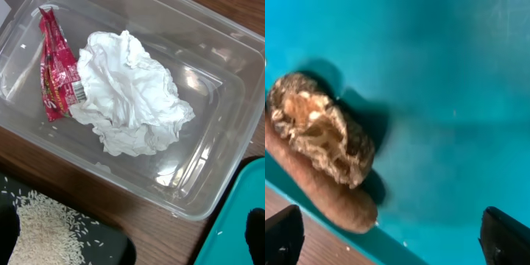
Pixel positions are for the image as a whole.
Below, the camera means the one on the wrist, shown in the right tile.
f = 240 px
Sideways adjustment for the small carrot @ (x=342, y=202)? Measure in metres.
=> I'd say 0.027 m to the left.
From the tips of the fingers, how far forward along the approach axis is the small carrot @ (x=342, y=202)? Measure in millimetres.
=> Estimated 34 mm.
